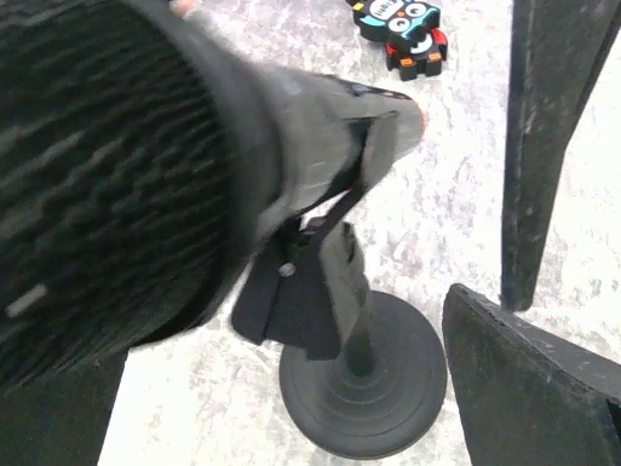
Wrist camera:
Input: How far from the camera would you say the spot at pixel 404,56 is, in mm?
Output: 461mm
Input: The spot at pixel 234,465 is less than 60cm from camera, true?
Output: yep
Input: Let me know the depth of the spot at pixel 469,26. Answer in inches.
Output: 19.4in
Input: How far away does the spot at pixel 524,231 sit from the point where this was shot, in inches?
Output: 3.4in
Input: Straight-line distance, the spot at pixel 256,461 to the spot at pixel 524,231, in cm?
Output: 29.6cm
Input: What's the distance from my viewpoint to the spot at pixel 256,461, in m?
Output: 0.333m
